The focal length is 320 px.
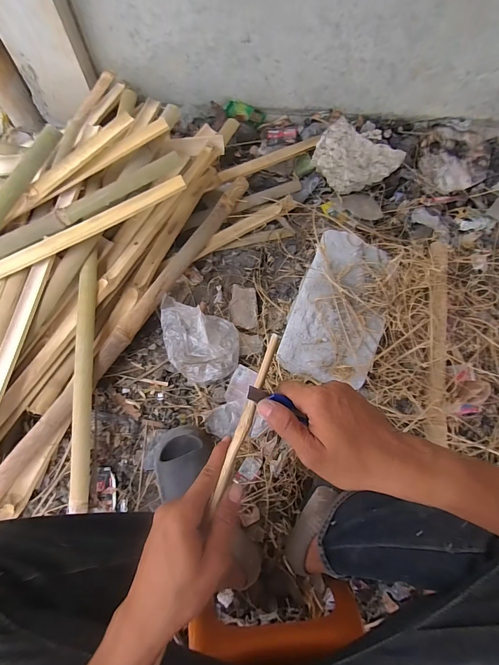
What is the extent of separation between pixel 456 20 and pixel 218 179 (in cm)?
63.5

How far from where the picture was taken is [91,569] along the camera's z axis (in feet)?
1.266

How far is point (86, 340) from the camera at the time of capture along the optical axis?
0.652 metres

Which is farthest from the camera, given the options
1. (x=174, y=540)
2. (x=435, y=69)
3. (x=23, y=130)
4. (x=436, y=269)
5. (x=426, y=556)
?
(x=23, y=130)

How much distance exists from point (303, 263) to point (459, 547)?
643 millimetres

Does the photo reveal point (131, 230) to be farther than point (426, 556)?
Yes

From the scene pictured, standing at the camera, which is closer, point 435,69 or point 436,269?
point 436,269

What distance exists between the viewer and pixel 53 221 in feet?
2.106

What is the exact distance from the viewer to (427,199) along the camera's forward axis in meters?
0.920

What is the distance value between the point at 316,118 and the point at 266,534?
1.099 meters

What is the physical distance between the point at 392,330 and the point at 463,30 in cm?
70.5

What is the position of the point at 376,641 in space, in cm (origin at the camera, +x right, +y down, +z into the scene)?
(13.7, 33.6, 34.9)

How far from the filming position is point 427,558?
16.21 inches

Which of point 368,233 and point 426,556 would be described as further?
point 368,233

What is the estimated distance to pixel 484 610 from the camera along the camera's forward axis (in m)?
0.310

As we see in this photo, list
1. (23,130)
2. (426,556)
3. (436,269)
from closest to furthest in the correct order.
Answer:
(426,556)
(436,269)
(23,130)

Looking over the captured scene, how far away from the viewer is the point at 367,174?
2.813 feet

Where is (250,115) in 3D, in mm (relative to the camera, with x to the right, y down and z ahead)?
(3, -641, 949)

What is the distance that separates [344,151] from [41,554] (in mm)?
1006

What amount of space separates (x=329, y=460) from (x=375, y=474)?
0.038 m

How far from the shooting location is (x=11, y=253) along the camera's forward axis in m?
0.651

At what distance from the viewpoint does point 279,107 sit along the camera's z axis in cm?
93.6

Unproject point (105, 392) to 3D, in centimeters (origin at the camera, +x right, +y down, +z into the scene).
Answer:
(-31.9, 13.2, 71.4)
